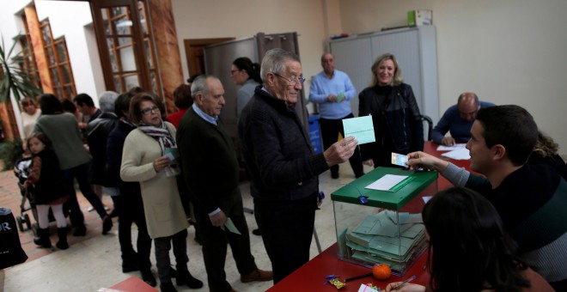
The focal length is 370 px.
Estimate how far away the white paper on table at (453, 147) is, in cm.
294.5
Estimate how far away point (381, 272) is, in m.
1.331
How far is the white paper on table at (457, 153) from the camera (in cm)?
268.6
